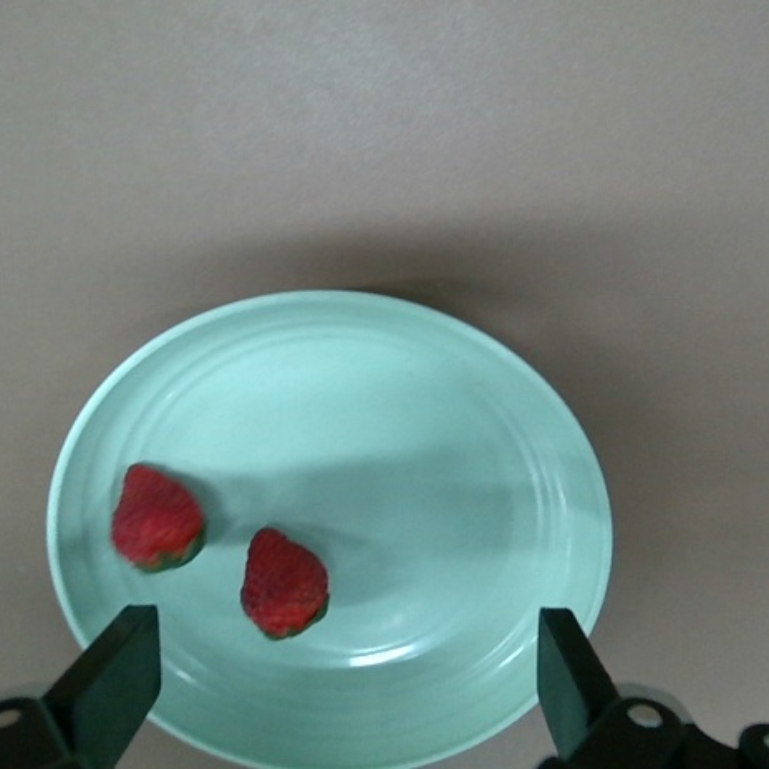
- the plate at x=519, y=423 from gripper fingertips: 0.097 m
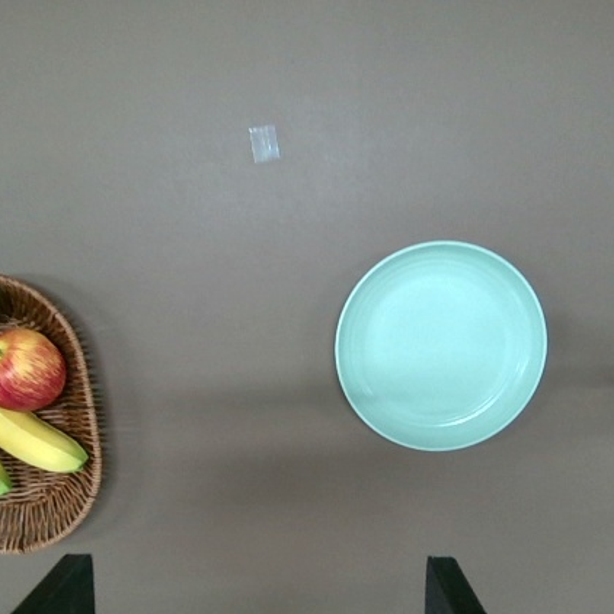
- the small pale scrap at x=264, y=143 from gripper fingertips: 0.441 m
